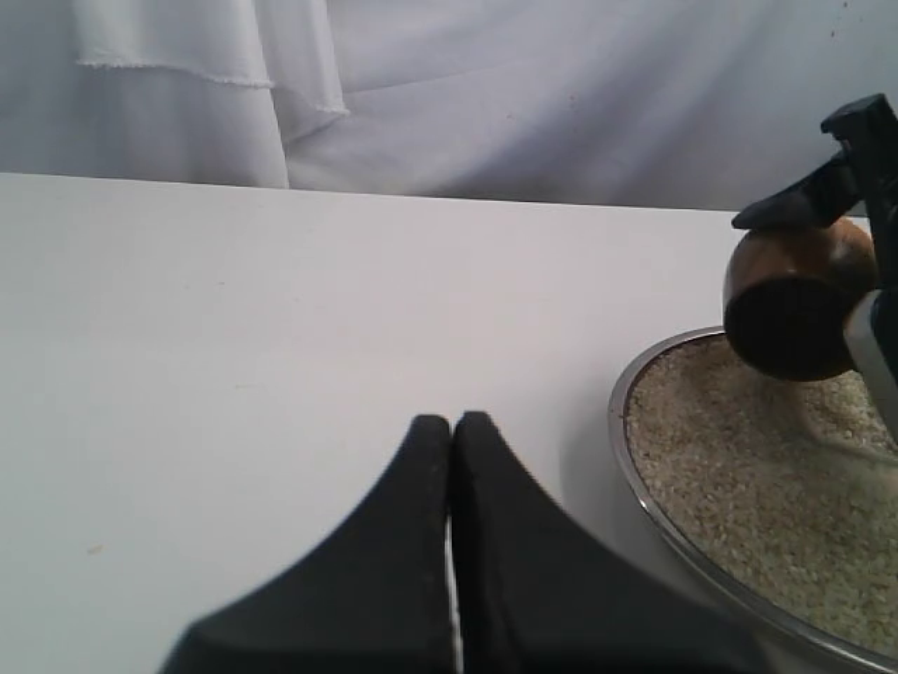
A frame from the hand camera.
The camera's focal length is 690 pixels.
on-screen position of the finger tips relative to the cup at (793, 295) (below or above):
below
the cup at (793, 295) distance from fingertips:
275 millimeters
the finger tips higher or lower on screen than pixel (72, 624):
higher
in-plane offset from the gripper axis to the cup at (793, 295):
right by 166 millimeters; down by 41 millimeters
